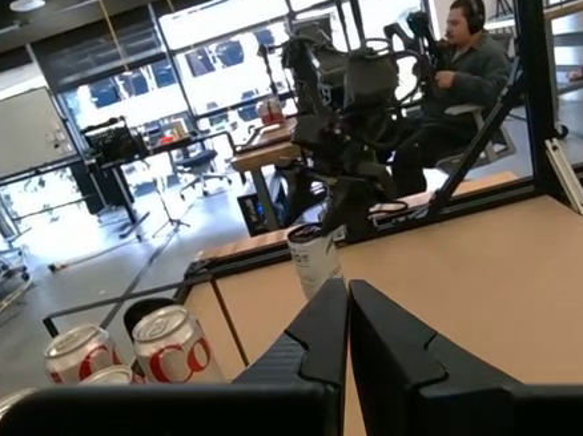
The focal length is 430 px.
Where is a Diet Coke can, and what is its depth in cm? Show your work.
Pixel: (175, 356)
Edges: (142, 366), (205, 339)
Size in the image = √((205 - 142)² + (366 - 339)²) = 69 px
Physical size ≈ 6.3 cm
Distance from the camera = focal length × physical size / size in the image = 430 × 6.3 / 69 = 39.3 cm
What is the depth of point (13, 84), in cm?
417.0
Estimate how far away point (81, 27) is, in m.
4.107
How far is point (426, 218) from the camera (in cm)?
87.6
